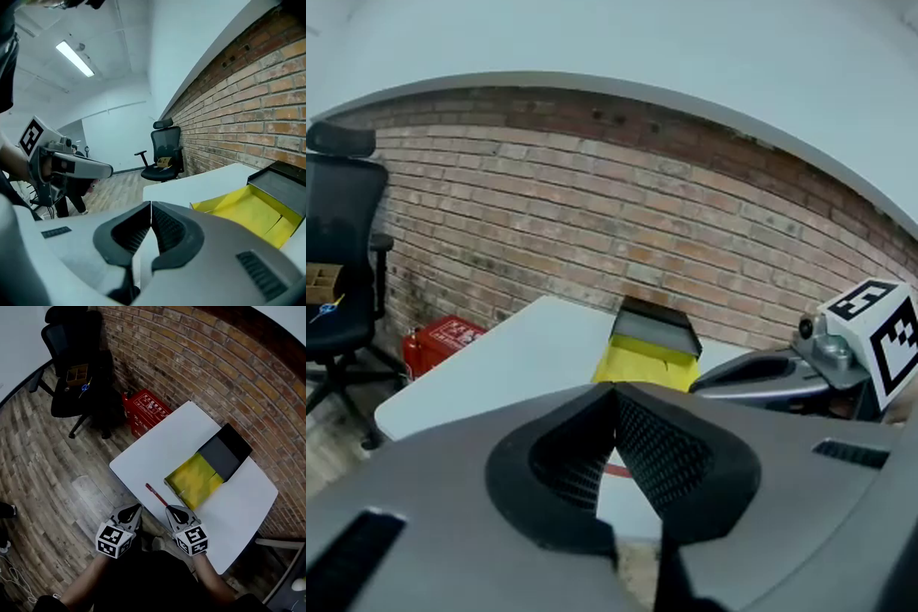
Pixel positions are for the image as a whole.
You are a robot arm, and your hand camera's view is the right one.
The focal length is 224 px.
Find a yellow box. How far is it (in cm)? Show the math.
Position in the image: (646, 363)
Edges: (608, 339), (700, 350)
Size in the image = sqrt((700 - 608)^2 + (350 - 339)^2) = 93 px
True size: about 21.1 cm
Distance = focal length * true size / size in the image = 224 * 21.1 / 93 = 50.8 cm
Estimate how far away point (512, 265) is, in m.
0.756
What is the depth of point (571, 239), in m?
0.722
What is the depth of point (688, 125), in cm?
62.9
